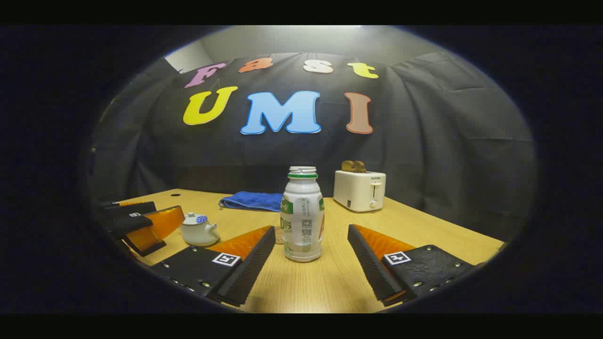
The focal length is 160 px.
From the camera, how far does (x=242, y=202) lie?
1.625ft

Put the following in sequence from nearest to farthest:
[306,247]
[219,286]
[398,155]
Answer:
[219,286] < [306,247] < [398,155]

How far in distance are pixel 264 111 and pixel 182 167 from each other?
0.559 meters

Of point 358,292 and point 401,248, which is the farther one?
point 358,292

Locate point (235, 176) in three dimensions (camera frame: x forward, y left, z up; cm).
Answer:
(67.9, 29.1, 4.3)

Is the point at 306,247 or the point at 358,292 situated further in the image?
the point at 306,247

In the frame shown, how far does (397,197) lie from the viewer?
0.652 m

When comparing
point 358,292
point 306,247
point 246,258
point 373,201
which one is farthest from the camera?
point 373,201

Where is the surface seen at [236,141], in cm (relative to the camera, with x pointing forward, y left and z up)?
(65.3, 28.5, 22.2)

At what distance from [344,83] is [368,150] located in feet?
1.324

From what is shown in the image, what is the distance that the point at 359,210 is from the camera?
17.67 inches

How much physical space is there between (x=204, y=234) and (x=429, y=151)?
93.1 centimetres

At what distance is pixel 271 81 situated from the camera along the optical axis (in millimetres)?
602

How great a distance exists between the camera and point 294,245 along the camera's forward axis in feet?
0.661

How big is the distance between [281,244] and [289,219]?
10.6 cm

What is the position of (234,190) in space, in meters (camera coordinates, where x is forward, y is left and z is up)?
(0.691, 0.301, -0.035)

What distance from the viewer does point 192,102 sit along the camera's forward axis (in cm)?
63.0

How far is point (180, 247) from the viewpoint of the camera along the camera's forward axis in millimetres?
194

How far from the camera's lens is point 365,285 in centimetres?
14.4

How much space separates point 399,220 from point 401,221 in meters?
0.016

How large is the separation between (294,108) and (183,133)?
632 millimetres

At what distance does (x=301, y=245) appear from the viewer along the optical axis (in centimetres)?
20.0

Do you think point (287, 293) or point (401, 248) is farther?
point (287, 293)
